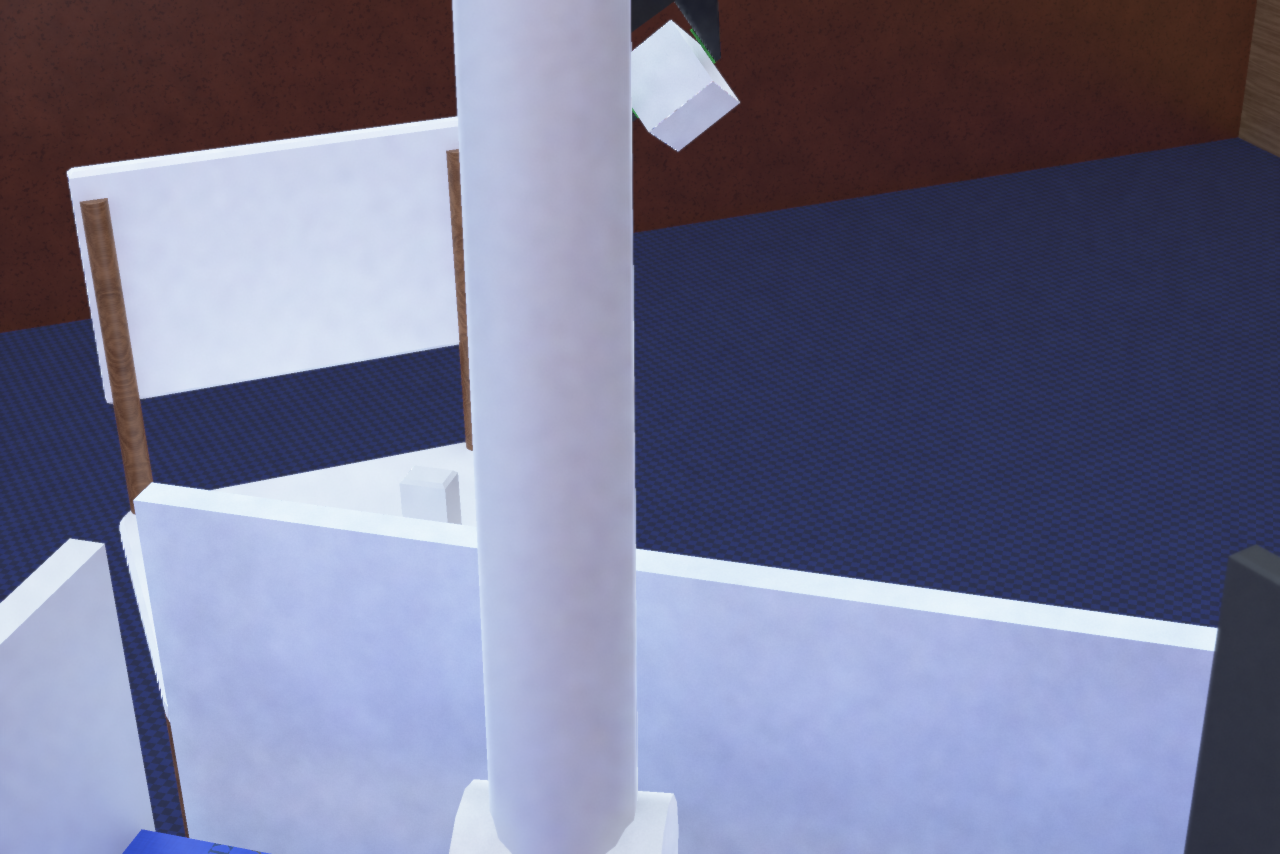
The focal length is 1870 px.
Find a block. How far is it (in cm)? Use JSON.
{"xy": [677, 87], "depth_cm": 105.9}
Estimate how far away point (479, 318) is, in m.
0.695
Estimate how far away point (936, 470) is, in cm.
303.2
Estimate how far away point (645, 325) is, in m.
3.550
